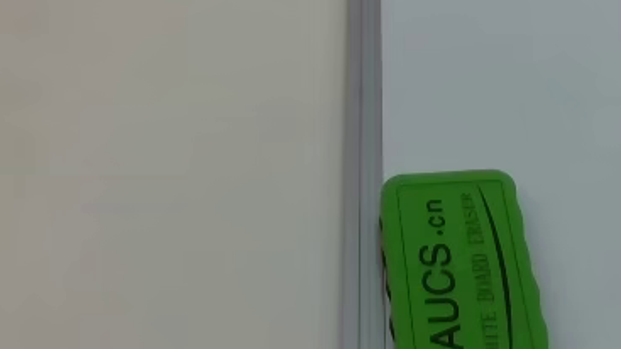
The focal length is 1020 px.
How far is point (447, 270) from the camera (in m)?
0.421
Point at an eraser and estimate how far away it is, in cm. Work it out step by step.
Position in the image: (467, 299)
Endpoints: (390, 306), (536, 288)
Span in pixels = sqrt((536 - 390)^2 + (306 - 288)^2) = 147 px
Physical span ≈ 6.1 cm
Distance = focal length * physical span / span in pixels = 1020 * 6.1 / 147 = 42.3 cm
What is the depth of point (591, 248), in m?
0.467
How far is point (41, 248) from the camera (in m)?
0.455
